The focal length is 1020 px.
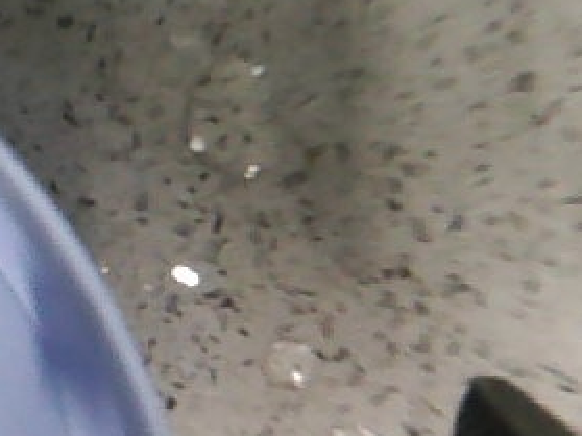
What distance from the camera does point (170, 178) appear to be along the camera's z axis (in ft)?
0.528

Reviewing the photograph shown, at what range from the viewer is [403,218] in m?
0.163

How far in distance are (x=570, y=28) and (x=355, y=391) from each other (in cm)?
6.6

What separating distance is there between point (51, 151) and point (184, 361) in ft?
0.130

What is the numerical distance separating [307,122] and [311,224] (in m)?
0.016

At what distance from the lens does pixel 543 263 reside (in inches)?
6.46

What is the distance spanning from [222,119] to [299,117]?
1.2 centimetres

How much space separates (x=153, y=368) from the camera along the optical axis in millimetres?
161

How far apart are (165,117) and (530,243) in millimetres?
60

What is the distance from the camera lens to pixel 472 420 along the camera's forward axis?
0.110 m

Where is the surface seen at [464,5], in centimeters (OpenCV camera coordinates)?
(2.7, -3.3, 16.2)

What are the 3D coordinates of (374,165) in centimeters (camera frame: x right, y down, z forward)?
(1.3, -0.8, 16.2)

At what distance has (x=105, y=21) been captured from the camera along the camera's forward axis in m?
0.160

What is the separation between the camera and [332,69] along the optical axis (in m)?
0.162

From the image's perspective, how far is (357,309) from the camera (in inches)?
6.41

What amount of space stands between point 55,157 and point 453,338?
0.226 feet

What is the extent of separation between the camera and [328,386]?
16.3cm

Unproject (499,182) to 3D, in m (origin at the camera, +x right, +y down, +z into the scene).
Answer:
(0.032, -0.006, 0.163)
